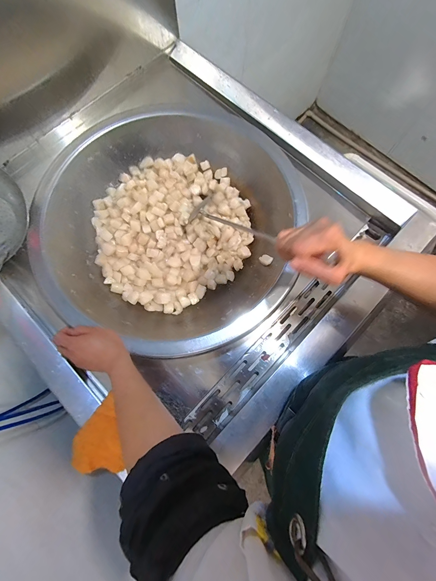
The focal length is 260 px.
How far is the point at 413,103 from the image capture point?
129.7 centimetres

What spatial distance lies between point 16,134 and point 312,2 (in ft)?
4.97

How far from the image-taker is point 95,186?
643mm

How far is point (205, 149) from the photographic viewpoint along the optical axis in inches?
26.19

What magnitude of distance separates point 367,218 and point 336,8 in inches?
53.19

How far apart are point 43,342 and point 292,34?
6.185ft

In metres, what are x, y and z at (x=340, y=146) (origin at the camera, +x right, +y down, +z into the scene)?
(0.837, -0.982, 1.756)

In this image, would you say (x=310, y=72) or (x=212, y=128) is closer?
(x=212, y=128)

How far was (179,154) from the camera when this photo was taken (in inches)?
26.36

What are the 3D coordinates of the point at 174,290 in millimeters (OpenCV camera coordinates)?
(-110, 0, 650)

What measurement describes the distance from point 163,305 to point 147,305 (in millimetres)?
38

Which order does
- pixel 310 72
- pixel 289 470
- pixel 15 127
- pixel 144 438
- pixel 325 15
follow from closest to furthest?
pixel 289 470 → pixel 144 438 → pixel 15 127 → pixel 325 15 → pixel 310 72

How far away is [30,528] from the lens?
0.33 m

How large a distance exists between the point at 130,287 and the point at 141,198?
232 mm

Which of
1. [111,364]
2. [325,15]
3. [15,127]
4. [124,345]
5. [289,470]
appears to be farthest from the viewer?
[325,15]

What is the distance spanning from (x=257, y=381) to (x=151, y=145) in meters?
0.62

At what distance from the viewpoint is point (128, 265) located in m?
0.64

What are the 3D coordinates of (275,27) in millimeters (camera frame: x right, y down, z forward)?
(307, -1409, 1381)

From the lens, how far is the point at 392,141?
60.22 inches

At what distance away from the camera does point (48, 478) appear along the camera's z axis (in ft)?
1.31

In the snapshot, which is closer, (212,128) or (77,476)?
(77,476)

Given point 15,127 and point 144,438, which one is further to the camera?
point 15,127

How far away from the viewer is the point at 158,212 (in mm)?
652
